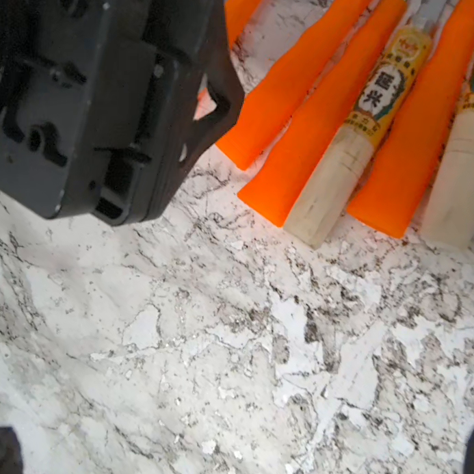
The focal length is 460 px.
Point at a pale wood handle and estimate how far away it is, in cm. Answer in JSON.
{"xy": [319, 206], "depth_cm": 24.4}
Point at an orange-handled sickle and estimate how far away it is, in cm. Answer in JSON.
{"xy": [278, 92], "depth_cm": 27.6}
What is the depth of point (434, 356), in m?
0.238
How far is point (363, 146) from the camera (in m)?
0.248
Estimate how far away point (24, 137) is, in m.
0.123
